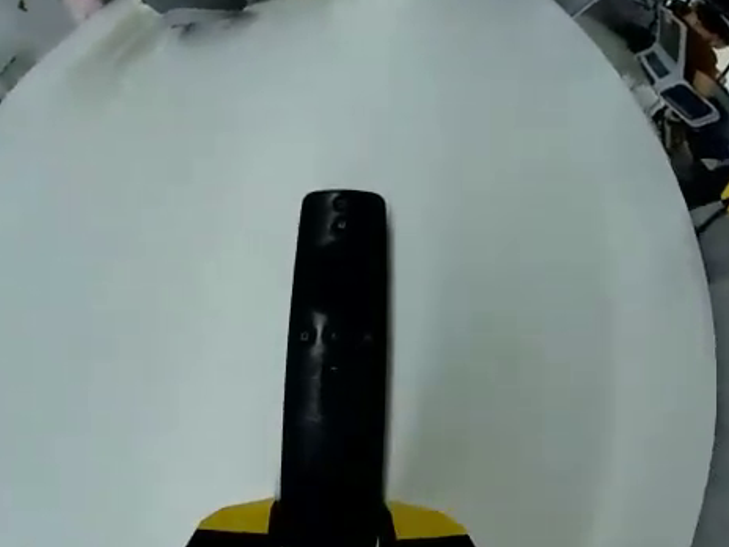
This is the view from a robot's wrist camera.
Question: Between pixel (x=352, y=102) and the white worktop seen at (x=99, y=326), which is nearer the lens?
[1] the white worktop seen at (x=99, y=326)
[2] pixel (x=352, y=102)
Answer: [1] the white worktop seen at (x=99, y=326)

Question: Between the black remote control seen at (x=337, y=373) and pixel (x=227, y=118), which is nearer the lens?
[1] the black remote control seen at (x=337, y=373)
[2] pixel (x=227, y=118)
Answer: [1] the black remote control seen at (x=337, y=373)

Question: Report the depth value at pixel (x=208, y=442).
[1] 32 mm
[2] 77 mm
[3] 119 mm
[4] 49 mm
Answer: [3] 119 mm

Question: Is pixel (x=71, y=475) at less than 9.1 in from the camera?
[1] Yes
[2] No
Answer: [1] Yes

